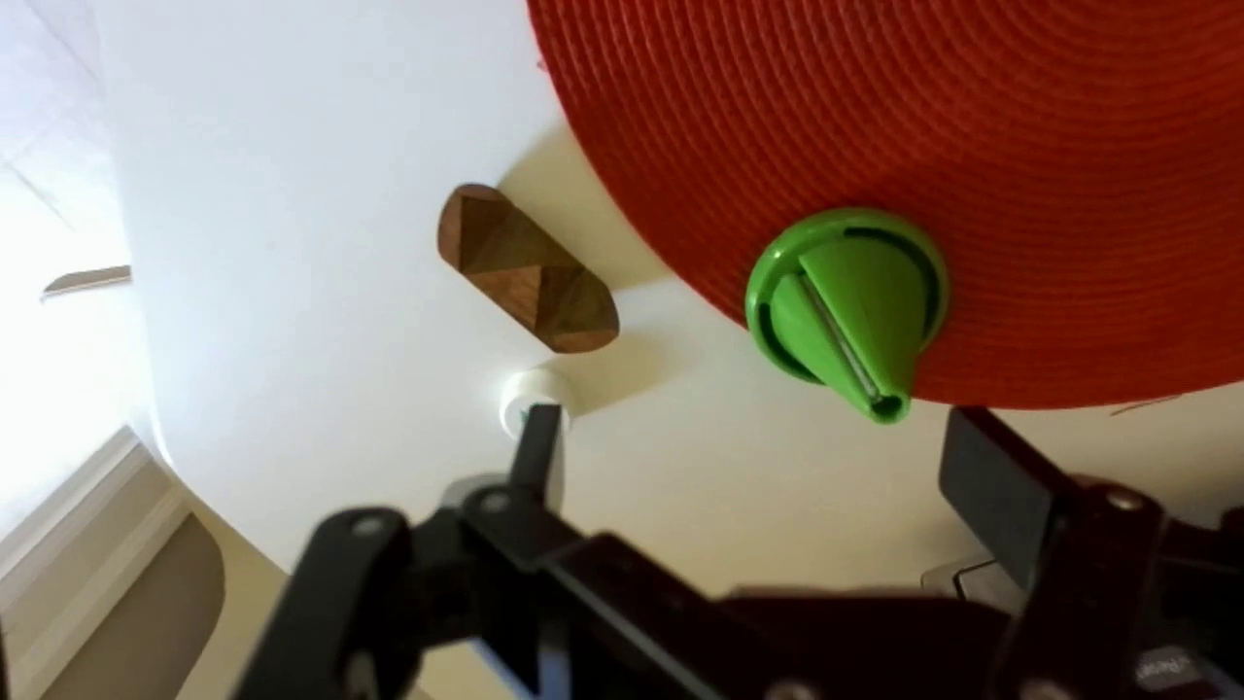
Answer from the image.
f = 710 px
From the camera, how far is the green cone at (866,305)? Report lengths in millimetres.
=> roughly 219 mm
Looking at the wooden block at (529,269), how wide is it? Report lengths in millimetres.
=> roughly 32 mm
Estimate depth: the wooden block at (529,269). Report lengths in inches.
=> roughly 9.6 in
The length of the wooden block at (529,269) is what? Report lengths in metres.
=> roughly 0.074 m
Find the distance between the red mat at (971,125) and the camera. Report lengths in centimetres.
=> roughly 23.0 cm
